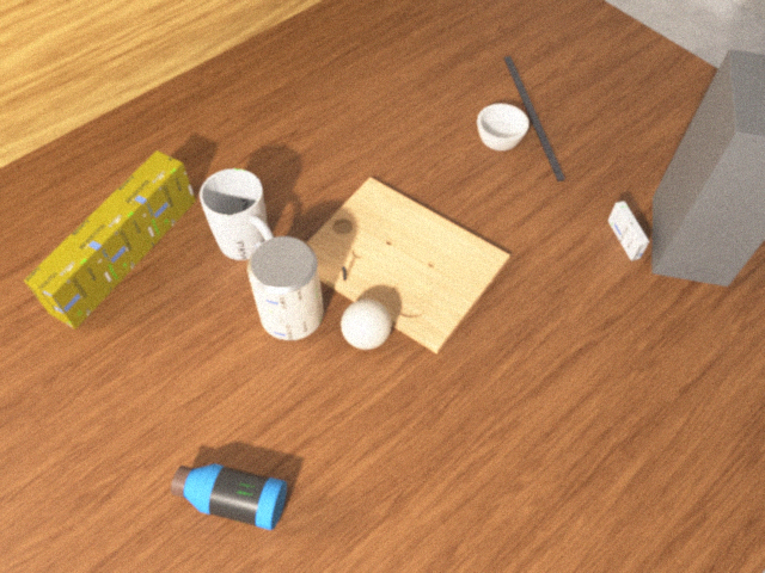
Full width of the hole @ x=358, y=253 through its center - 16 millimeters
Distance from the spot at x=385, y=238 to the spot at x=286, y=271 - 186 millimeters
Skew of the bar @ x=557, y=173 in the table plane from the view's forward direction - 12°
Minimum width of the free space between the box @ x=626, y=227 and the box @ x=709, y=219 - 15 millimeters
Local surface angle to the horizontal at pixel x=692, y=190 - 90°
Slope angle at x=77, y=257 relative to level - 0°
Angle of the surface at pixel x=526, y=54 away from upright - 90°
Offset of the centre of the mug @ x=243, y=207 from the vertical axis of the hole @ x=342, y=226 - 127 millimeters
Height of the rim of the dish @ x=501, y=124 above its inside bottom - 22 millimeters
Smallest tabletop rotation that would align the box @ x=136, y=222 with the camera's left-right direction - 60°
